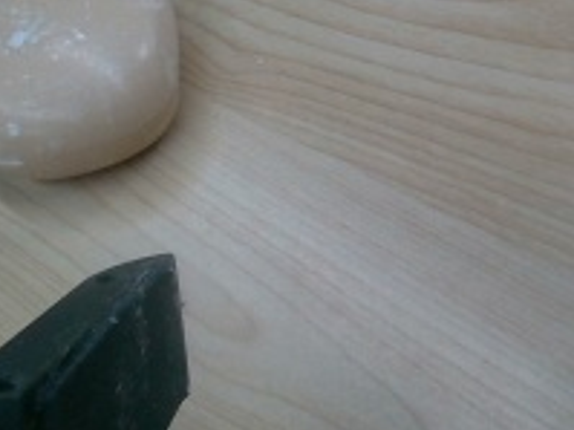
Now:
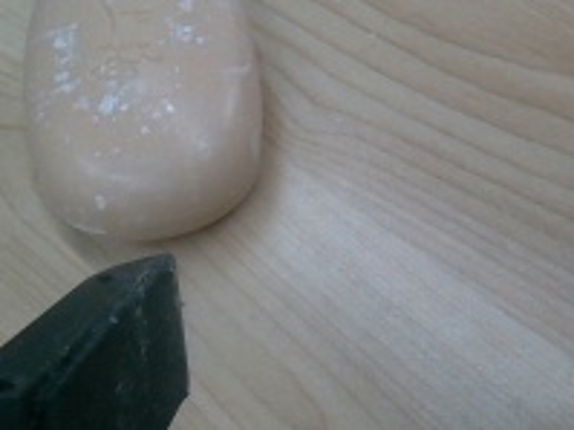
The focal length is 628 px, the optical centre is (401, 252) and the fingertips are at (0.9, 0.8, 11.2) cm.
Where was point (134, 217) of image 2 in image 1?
[48, 143]
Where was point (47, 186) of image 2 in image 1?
out of view
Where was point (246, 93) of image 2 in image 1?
[159, 26]
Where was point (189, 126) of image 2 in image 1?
[100, 51]
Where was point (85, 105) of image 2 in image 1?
out of view
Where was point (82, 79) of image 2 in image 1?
out of view
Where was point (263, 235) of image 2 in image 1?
[190, 166]
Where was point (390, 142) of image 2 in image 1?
[311, 74]
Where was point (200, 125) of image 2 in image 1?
[110, 50]
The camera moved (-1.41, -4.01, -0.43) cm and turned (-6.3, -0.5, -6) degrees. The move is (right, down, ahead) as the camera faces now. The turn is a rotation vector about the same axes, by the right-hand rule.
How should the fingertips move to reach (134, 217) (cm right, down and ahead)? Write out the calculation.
Same point in image 1: (48, 143)
Lens distortion: small
With the camera's turn undone = (48, 143) rotated by (6.3, 0.5, 6) degrees = (62, 34)
Parallax in y = 34 - 217 = -183 px
Pixels from centre = 34 - 252 = -218 px
Depth = (focal length × move down - pixels from centre × move ahead) / parallax = (628 × (-4.01) - (-218) × (-0.43)) / (-183) = (-2518.28 - 93.74) / (-183) = -2612.02 / (-183) = 14.3 cm
Right of the camera = (x - centre x) × depth / focal length = (134 - 401) × 14.3 / 628 = -6.1 cm
Down from the camera = (y - centre y) × depth / focal length = (217 - 252) × 14.3 / 628 = -0.8 cm
From the fingertips = (right, down, depth) - fingertips = (-6.1, -0.8, 14.3) - (0.9, 0.8, 11.2) = (-7.0, -1.6, 3.1) cm
Between the fingers? no
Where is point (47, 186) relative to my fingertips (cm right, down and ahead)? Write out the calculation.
Same point in image 1: out of view, so can't triangulate
Depth by eye ≈ 14.4 cm
Right of the camera = (x - centre x) × depth / focal length = (47 - 401) × 14.4 / 628 = -8.1 cm
Down from the camera = (y - centre y) × depth / focal length = (186 - 252) × 14.4 / 628 = -1.5 cm
From the fingertips = (right, down, depth) - fingertips = (-8.1, -1.5, 14.4) - (0.9, 0.8, 11.2) = (-9.0, -2.3, 3.2) cm
Between the fingers? no
